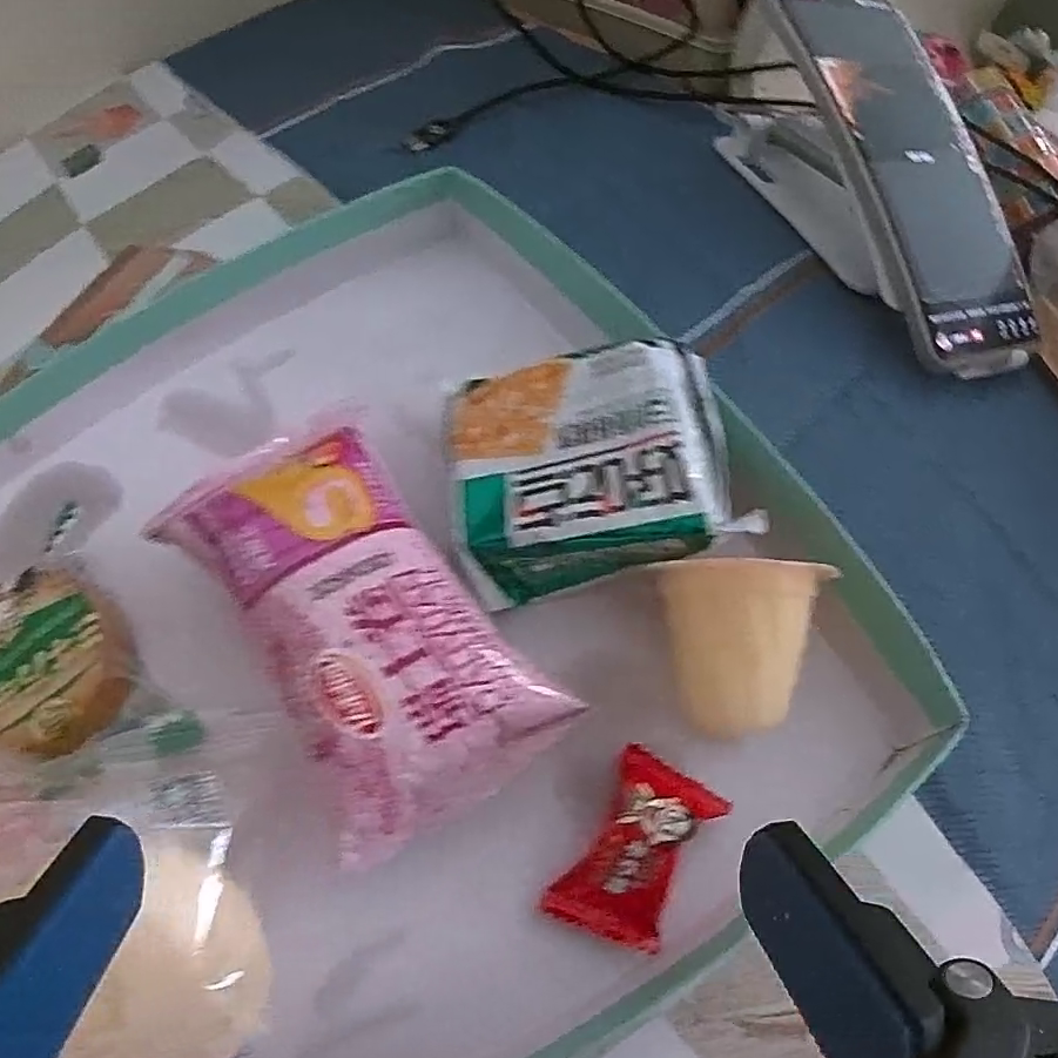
how wide would u say the green packet at (588,459) is

6.6 centimetres

I want to know how far the green packet at (588,459) is from the tray at (425,999).

13.2 centimetres

